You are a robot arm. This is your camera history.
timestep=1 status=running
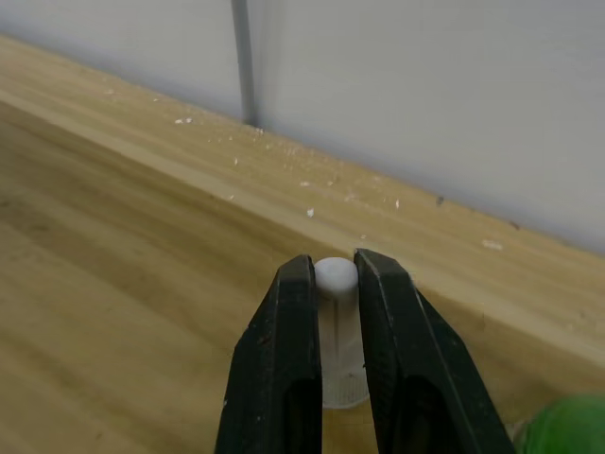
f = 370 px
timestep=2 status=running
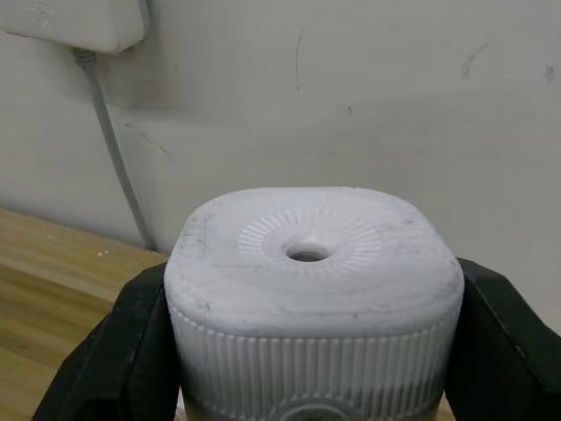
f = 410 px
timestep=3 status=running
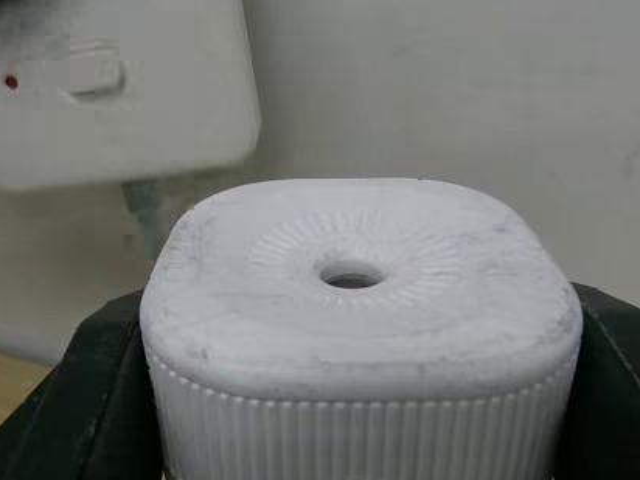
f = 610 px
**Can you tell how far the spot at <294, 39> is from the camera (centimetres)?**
21.1 centimeters

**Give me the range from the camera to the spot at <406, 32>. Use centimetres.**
20.1 centimeters

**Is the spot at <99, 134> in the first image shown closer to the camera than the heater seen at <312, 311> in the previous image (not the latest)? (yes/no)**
No

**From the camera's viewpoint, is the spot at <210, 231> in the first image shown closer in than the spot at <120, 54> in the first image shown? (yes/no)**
Yes

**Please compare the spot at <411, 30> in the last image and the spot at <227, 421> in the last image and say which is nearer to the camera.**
The spot at <227, 421> in the last image

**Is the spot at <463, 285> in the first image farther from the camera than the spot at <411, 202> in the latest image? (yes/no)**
Yes

